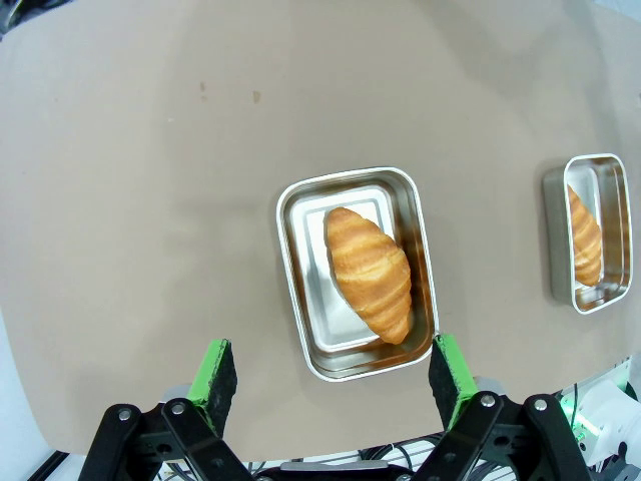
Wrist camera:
### Let me know the length of the bread at (371, 266). Answer in a sentence.
Lengthwise, the bread at (371, 266) comes in at around 127 mm.

### The bread at (371, 266) width? Answer in a sentence.
The real-world width of the bread at (371, 266) is close to 68 mm.

### distance from camera to the bread at (371, 266)? Answer in a sentence.
The distance between the lens and the bread at (371, 266) is 320 mm.

